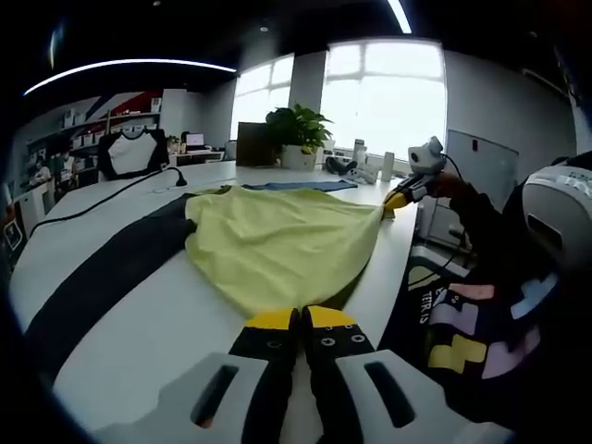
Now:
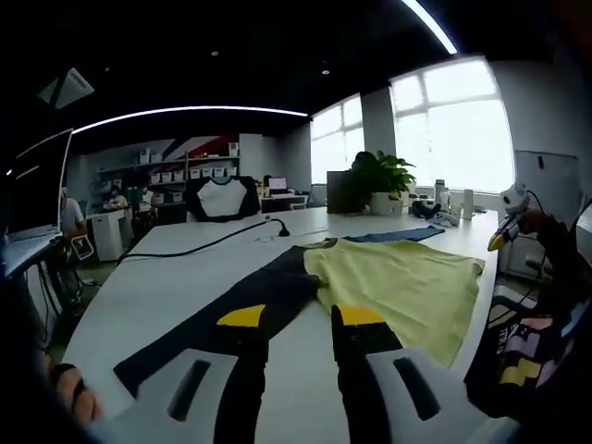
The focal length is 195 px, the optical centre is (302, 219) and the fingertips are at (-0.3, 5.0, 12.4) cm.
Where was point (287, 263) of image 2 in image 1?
[171, 210]
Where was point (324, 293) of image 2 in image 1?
[192, 238]
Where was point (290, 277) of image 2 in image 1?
[168, 222]
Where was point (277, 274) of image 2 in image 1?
[157, 221]
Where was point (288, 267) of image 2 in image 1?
[170, 214]
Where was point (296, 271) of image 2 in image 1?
[176, 217]
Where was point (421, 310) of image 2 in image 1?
[306, 259]
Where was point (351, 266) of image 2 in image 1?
[236, 211]
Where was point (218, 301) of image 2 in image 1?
[97, 254]
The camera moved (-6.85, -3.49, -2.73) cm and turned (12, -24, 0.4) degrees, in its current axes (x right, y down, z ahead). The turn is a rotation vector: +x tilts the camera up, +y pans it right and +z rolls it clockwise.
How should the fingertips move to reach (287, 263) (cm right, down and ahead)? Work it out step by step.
Match in image 1: (171, 210)
Lens distortion: too large to triangulate
Depth by eye ≈ 38.6 cm
Right of the camera ≈ -3.2 cm
Down from the camera ≈ 8.8 cm
Offset = (right, down, depth) − fingertips = (-3.2, 8.8, 38.6) − (-0.3, 5.0, 12.4) = (-2.9, 3.8, 26.2) cm
Would closing now pinch that exact spot? no
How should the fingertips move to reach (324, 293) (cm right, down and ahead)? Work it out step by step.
Match in image 1: (192, 238)
Lens distortion: too large to triangulate
Depth by eye ≈ 27.1 cm
Right of the camera ≈ 3.2 cm
Down from the camera ≈ 10.9 cm
Offset = (right, down, depth) − fingertips = (3.2, 10.9, 27.1) − (-0.3, 5.0, 12.4) = (3.5, 5.9, 14.7) cm
Would closing now pinch that exact spot? no
